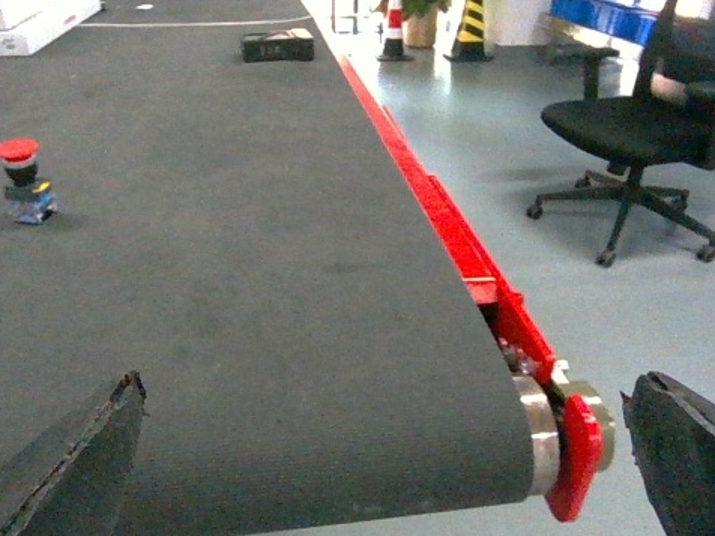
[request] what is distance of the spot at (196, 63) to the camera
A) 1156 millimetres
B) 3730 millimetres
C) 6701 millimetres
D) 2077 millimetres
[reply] A) 1156 millimetres
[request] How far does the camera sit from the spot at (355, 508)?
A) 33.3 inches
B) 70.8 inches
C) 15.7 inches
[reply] C) 15.7 inches
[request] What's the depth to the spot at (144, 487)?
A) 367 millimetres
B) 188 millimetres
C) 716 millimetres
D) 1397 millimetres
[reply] A) 367 millimetres
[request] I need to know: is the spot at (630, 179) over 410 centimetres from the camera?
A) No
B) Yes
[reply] A) No
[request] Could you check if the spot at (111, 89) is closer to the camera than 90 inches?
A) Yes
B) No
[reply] A) Yes
